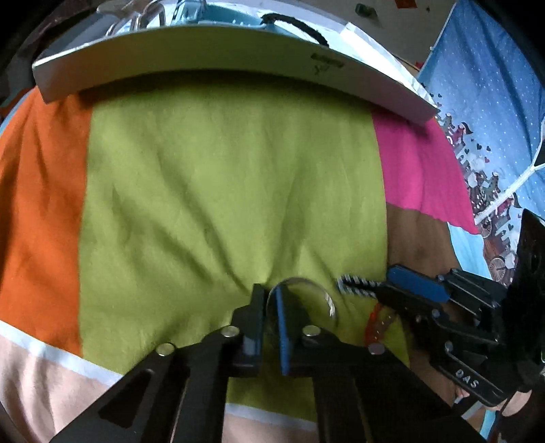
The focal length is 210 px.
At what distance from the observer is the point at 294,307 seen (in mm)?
92

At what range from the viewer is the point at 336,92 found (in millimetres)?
122

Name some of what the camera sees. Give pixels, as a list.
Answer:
- blue patterned curtain [494, 119]
- shallow white box [218, 50]
- beaded bracelet [356, 285]
- silver ring bangle [308, 293]

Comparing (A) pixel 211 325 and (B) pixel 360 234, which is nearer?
(A) pixel 211 325

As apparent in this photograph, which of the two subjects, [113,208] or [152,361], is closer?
[152,361]

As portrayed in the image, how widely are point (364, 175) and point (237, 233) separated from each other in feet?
0.325

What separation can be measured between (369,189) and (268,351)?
0.124 metres

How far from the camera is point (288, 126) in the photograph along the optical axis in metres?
0.115

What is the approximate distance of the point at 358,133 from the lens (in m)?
0.135

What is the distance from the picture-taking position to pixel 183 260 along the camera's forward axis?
0.317 feet

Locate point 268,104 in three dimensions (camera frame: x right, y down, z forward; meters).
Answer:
(-0.001, -0.081, 0.109)

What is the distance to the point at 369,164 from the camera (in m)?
0.138

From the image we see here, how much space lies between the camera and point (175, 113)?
94 mm

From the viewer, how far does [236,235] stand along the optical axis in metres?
0.107

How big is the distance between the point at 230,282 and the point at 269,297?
2.2 cm

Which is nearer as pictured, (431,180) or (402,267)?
(402,267)

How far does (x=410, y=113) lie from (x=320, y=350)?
0.206m

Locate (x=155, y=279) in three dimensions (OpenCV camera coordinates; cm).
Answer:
(-5.6, 2.1, 9.0)
